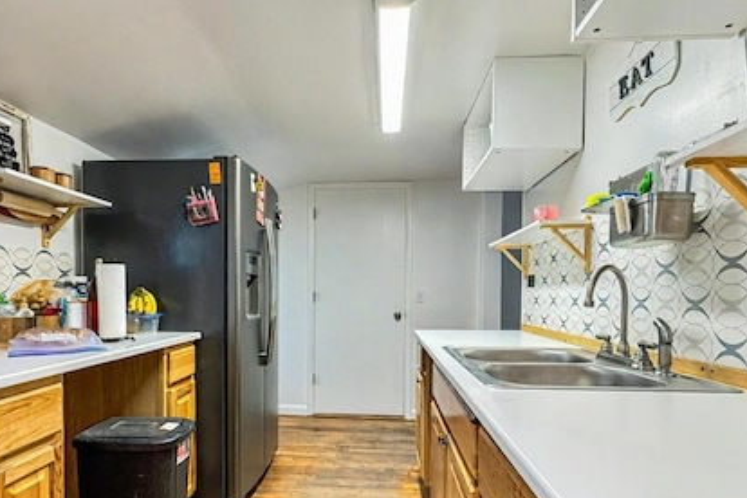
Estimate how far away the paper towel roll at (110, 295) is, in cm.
225.0
